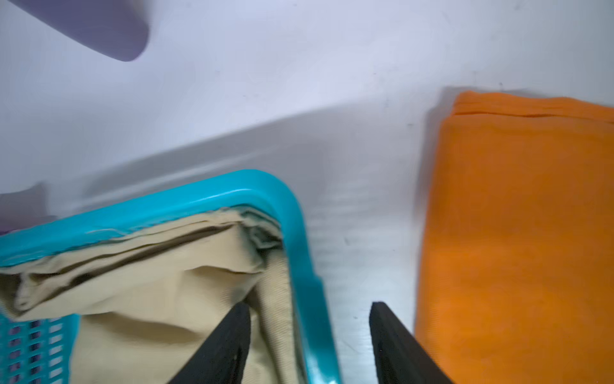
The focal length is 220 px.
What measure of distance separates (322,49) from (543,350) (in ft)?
1.00

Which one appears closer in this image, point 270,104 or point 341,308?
point 341,308

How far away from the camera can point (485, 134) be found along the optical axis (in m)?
0.17

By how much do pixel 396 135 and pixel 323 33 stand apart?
13.5 centimetres

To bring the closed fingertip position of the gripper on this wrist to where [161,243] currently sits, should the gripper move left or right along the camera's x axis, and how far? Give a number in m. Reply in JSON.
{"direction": "left", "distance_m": 0.130}

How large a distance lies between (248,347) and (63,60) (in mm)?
459

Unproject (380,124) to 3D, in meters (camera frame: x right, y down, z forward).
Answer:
(0.074, -0.062, 0.216)

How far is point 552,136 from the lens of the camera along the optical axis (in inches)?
6.55

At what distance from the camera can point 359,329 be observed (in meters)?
0.20

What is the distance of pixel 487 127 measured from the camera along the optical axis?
17.5 cm

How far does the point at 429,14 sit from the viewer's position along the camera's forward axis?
22.1 centimetres

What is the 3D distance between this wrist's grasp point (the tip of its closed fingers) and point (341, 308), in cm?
12.6

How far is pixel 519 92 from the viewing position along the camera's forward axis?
0.20m

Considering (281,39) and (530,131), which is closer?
(530,131)

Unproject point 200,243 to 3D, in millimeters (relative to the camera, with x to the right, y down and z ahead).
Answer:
(-90, 42, 181)

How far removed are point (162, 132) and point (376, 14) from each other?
0.906ft

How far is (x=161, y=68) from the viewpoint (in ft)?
0.91

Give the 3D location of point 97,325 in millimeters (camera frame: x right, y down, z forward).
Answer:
(-195, 118, 201)

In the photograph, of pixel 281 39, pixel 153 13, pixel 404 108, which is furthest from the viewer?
pixel 153 13

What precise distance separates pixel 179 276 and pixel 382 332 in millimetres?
177

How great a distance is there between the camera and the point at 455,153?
0.18 m

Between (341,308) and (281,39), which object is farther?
(281,39)

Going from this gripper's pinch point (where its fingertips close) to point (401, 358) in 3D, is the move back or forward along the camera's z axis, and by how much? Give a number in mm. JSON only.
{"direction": "back", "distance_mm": 30}

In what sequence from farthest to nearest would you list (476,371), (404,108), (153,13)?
(153,13)
(404,108)
(476,371)

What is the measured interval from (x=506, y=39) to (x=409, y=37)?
0.09 meters

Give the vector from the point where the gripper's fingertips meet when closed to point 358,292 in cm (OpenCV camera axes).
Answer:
(4.8, 3.9, 10.8)

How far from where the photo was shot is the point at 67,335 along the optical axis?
0.734ft
